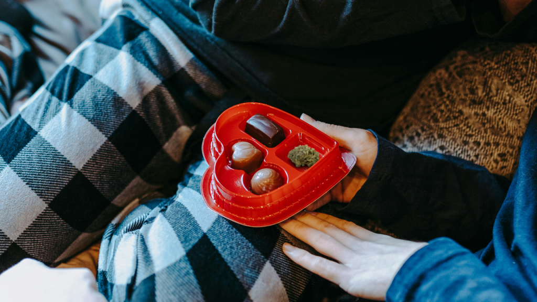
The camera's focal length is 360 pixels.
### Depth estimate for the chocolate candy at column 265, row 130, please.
32.3 cm from the camera.

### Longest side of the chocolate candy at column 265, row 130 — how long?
My estimate is 3.6 cm.

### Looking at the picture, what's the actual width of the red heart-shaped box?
Just about 12.9 cm.

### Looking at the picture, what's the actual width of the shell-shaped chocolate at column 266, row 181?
Best guess: 2.6 cm.

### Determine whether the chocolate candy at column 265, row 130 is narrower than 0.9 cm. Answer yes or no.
no

